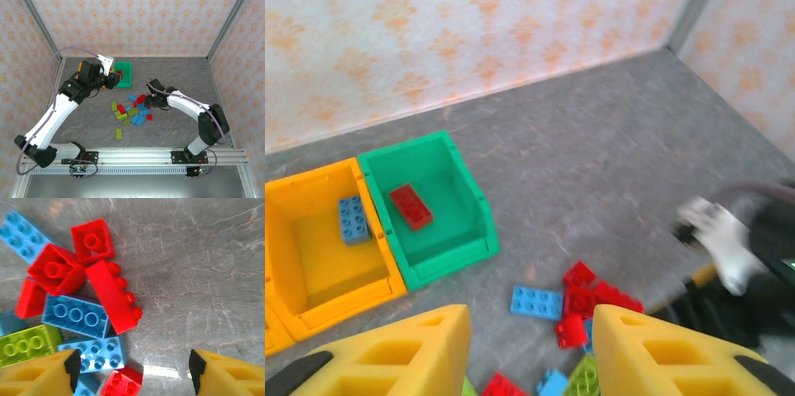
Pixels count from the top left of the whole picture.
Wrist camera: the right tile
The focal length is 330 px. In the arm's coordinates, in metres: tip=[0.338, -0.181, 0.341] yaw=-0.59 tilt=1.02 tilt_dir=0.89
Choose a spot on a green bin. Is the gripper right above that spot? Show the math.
Green bin: at (452, 251)
Where the gripper would land: (491, 380)
Offset right in the image ~ -0.055 m
Offset up in the image ~ 0.136 m
Image right, in the arm's axes = (cos(yaw), sin(yaw)) = (cos(-0.59), sin(-0.59)) = (0.831, -0.556)
Image up, in the arm's axes = (-sin(yaw), cos(yaw)) = (0.556, 0.831)
Move = offset right * image right + offset up * image up = -0.055 * (0.831, -0.556) + 0.136 * (0.556, 0.831) = (0.030, 0.144) m
Target = tip + move = (0.338, -0.181) + (0.030, 0.144) = (0.368, -0.037) m
Distance to move = sqrt(0.030**2 + 0.144**2) = 0.147 m
Lined up (within 0.02 m)? 0.147 >= 0.02, so no
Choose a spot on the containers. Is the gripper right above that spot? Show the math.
Containers: at (381, 239)
Where the gripper would land: (491, 380)
Offset right in the image ~ -0.131 m
Offset up in the image ~ 0.133 m
Image right, in the arm's axes = (cos(yaw), sin(yaw)) = (cos(-0.59), sin(-0.59)) = (0.831, -0.556)
Image up, in the arm's axes = (-sin(yaw), cos(yaw)) = (0.556, 0.831)
Move = offset right * image right + offset up * image up = -0.131 * (0.831, -0.556) + 0.133 * (0.556, 0.831) = (-0.035, 0.183) m
Target = tip + move = (0.338, -0.181) + (-0.035, 0.183) = (0.303, 0.002) m
Distance to move = sqrt((-0.035)**2 + 0.183**2) = 0.186 m
Lined up (within 0.02 m)? 0.186 >= 0.02, so no
